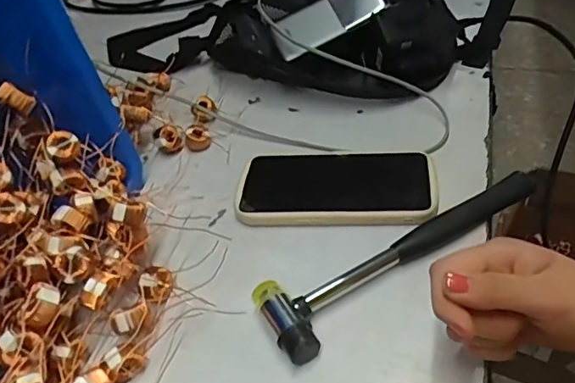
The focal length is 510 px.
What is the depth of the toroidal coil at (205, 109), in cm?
53.0
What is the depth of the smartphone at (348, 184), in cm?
44.0
